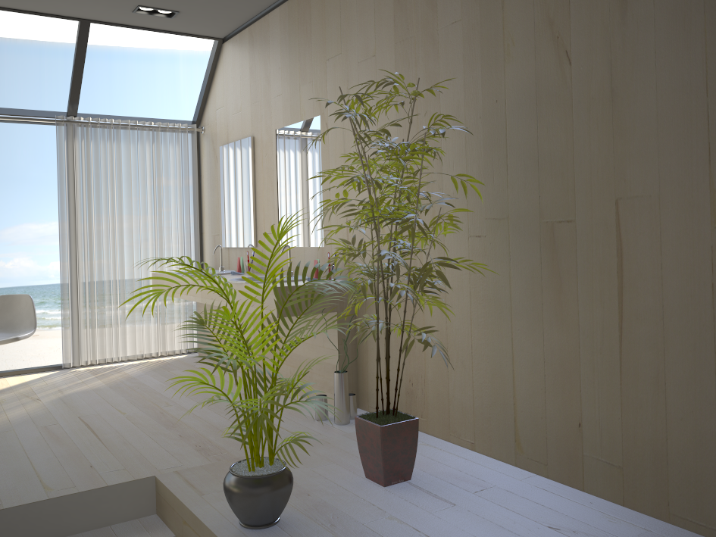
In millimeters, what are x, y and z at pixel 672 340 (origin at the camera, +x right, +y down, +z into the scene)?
(1108, 252, 2390)

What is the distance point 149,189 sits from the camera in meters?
5.87

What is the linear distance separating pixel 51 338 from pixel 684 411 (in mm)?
14854

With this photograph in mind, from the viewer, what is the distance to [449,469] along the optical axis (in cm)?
305

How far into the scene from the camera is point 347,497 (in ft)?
9.05

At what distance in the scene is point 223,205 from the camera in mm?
5722

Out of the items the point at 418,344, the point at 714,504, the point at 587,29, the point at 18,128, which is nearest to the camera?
the point at 714,504

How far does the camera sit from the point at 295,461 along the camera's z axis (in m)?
3.20

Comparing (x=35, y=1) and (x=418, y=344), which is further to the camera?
(x=35, y=1)

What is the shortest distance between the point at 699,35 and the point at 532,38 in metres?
0.75

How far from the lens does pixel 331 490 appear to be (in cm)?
283

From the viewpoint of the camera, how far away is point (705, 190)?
225 cm

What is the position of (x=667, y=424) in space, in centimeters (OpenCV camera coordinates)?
(110, 55, 243)

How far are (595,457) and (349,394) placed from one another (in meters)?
1.59

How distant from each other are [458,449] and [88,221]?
382 centimetres

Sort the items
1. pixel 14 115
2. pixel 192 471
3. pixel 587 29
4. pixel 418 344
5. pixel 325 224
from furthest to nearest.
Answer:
pixel 14 115 → pixel 325 224 → pixel 418 344 → pixel 192 471 → pixel 587 29

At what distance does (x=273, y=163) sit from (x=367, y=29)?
1420 mm

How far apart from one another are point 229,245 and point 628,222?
378 centimetres

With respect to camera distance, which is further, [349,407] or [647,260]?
[349,407]

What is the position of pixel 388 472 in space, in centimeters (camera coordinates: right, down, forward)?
(13, 85, 285)

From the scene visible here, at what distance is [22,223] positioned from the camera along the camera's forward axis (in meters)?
14.5

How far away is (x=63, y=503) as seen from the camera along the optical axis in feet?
9.34

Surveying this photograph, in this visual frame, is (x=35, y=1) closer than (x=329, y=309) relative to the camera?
No
